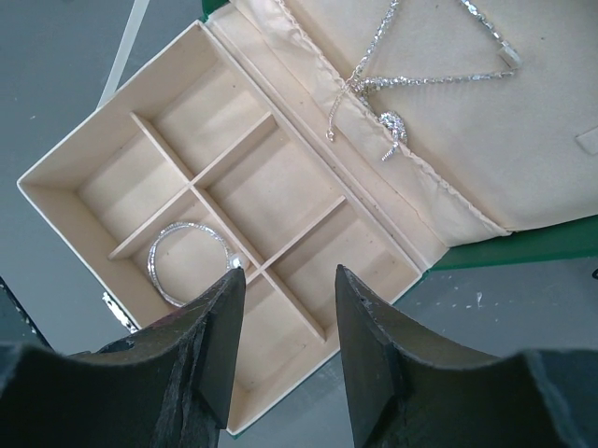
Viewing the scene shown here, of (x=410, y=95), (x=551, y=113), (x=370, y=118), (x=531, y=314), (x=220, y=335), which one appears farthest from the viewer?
(x=531, y=314)

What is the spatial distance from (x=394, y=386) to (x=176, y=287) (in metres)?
0.26

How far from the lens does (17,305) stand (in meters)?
0.30

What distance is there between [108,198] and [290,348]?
192mm

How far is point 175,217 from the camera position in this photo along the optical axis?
0.961ft

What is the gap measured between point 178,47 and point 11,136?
17.4 cm

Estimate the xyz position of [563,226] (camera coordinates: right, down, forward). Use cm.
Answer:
(11.8, 0.0, 16.1)

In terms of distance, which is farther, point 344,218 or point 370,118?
point 344,218

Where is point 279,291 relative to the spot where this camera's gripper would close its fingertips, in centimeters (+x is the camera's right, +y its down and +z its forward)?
(-1.0, 2.8, 12.5)

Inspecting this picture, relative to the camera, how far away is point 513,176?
16.7 centimetres

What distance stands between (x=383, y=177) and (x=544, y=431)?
21.3 centimetres

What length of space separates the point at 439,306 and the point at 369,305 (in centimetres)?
21.7

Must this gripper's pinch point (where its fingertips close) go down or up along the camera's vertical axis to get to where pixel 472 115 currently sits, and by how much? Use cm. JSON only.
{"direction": "up", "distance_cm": 7.1}

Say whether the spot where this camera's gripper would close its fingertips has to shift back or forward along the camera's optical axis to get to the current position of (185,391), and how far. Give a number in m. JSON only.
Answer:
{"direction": "back", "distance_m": 0.082}

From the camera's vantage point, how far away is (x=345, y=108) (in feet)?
0.71

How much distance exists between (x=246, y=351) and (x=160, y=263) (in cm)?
10.0

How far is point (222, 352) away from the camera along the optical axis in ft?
0.33

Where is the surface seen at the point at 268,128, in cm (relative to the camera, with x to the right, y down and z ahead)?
(-2.4, -7.8, 29.0)

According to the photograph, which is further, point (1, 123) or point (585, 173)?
point (1, 123)

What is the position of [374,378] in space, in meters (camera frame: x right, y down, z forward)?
(0.016, 0.033, 0.078)

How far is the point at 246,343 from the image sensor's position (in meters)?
0.30

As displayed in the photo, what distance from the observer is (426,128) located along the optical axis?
187 millimetres

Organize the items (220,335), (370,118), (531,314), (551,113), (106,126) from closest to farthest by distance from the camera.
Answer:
1. (220,335)
2. (551,113)
3. (370,118)
4. (106,126)
5. (531,314)

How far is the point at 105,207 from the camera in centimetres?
29.8

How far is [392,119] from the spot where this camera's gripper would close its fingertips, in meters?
0.11

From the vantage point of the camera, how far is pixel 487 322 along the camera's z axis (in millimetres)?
293

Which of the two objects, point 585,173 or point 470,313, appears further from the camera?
point 470,313
